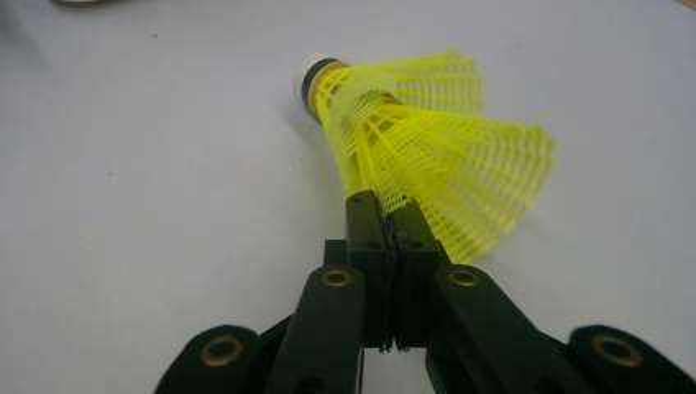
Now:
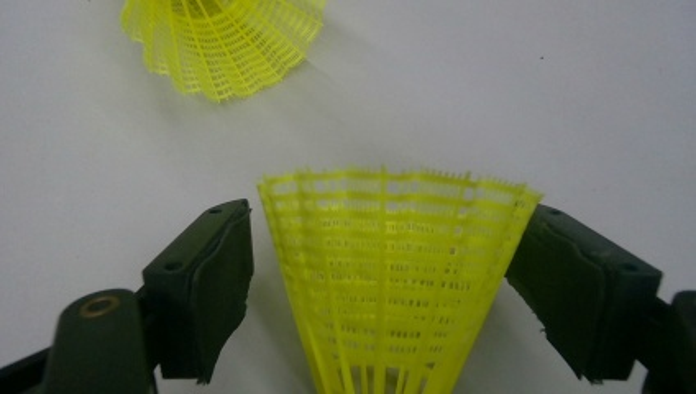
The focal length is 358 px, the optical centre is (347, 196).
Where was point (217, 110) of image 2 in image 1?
hidden
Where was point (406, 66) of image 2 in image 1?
[603, 258]
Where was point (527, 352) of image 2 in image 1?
out of view
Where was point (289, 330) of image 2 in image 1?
out of view
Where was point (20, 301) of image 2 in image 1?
out of view
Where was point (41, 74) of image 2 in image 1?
[260, 237]
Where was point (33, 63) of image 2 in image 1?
[252, 224]
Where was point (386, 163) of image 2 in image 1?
hidden
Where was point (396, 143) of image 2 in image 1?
hidden
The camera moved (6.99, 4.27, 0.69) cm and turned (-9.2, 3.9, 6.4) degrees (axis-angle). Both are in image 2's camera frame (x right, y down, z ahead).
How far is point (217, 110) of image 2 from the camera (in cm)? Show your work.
In image 1: hidden, so can't triangulate
Depth by eye ~ 12.9 cm
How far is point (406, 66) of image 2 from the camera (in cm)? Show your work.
In image 1: (603, 258)
Lens distortion: small
Without the rotation = (603, 258) rotated by (9.2, -3.9, -6.4) degrees = (568, 173)
Disparity in x = 568 - 406 = 162 px
Pixels from centre = 568 - 347 = 221 px
Depth = (focal length * move right - pixels from centre * move ahead) / disparity = (358 * 6.99 - 221 * 0.69) / 162 = (2502.42 - 152.49) / 162 = 2349.93 / 162 = 14.5 cm
